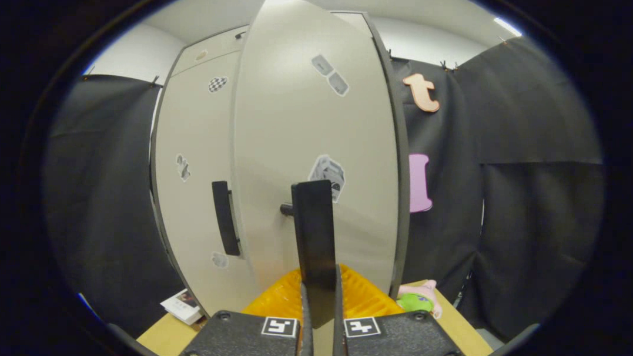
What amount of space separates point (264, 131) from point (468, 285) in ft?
1.346

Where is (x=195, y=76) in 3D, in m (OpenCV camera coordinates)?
(-0.075, -0.074, 0.083)

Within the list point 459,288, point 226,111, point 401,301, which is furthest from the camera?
point 459,288

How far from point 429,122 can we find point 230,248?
27.2cm

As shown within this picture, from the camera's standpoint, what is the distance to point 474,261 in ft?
0.664

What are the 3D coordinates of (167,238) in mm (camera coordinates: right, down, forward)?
(-95, 40, 85)

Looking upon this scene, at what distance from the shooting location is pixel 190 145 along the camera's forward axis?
0.271ft

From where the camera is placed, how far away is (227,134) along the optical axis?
0.083m

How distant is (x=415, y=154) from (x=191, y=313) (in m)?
0.326

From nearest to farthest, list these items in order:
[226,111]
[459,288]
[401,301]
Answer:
[226,111] → [401,301] → [459,288]

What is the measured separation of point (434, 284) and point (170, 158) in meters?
0.273

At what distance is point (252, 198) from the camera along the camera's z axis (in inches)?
3.35

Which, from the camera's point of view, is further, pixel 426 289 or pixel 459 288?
pixel 459 288

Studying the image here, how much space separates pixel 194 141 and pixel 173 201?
1.57 inches

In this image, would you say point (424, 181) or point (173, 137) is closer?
point (173, 137)

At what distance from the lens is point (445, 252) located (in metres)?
0.219

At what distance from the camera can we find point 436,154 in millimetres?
218

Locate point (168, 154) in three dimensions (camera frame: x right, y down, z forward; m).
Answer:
(-0.084, -0.018, 0.083)

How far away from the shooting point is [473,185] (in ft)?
0.690

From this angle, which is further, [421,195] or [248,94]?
[421,195]

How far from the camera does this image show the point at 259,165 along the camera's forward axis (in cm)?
8.6

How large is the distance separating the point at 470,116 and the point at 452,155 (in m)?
0.095

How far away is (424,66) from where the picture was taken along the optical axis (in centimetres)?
22.3
